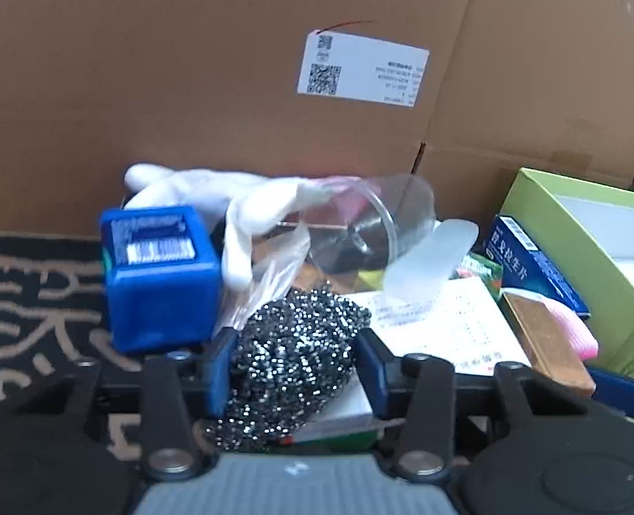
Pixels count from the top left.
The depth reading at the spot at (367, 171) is 28.6 centimetres.
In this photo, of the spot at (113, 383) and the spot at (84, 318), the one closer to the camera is the spot at (113, 383).
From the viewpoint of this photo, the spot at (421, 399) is 8.3 centimetres away.
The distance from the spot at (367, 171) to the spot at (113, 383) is 23.1 centimetres.
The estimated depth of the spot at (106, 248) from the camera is 17.8 centimetres.
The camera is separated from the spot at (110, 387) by 8.4 centimetres.
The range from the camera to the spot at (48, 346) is 18.3 centimetres.
